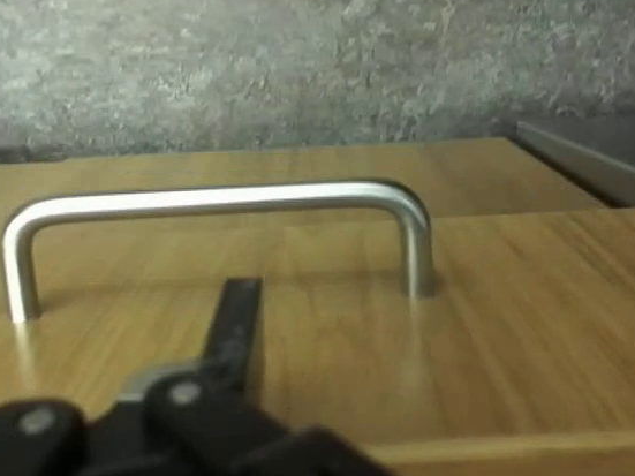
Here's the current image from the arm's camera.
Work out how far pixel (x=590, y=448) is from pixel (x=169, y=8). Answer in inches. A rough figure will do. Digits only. 33
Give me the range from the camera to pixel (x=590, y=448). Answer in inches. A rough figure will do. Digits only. 6
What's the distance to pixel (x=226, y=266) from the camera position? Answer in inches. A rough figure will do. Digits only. 9
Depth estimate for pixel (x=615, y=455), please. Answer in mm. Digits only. 147
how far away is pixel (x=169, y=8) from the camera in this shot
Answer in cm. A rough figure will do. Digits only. 91
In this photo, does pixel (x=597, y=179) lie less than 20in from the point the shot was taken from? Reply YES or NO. NO
